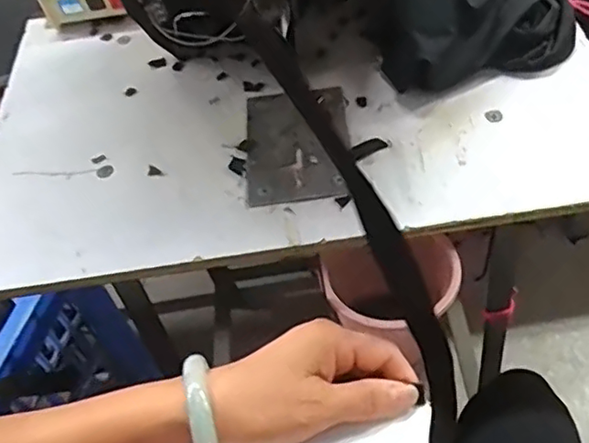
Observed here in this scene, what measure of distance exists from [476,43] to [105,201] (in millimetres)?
378

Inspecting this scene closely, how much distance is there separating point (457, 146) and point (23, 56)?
19.51 inches

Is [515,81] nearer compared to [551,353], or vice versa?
[515,81]

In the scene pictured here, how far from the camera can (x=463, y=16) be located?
552 mm

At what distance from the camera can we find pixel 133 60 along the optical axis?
670 millimetres

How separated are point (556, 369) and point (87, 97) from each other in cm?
90.7

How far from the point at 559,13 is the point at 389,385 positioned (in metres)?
0.424

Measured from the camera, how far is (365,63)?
1.979ft

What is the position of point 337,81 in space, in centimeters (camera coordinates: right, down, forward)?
(4.3, -13.9, 60.7)

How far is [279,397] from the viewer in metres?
0.337

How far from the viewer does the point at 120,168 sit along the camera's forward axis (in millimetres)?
590

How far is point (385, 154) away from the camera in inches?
21.30

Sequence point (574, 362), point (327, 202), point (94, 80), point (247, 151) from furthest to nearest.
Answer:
point (574, 362) → point (94, 80) → point (247, 151) → point (327, 202)

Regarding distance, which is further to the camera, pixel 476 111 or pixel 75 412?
pixel 476 111

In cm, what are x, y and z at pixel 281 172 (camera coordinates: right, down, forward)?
(-1.1, -4.4, 55.1)

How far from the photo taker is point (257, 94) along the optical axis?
0.626m

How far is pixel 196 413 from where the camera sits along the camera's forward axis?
33.8 cm

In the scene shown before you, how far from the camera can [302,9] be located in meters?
0.696

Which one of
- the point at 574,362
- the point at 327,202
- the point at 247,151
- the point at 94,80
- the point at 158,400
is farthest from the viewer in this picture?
the point at 574,362

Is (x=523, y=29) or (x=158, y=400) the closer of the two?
(x=158, y=400)

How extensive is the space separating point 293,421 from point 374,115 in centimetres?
32.7

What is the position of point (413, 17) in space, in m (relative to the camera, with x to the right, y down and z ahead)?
(0.110, -0.187, 0.556)

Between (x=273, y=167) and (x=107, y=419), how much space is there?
0.916 feet
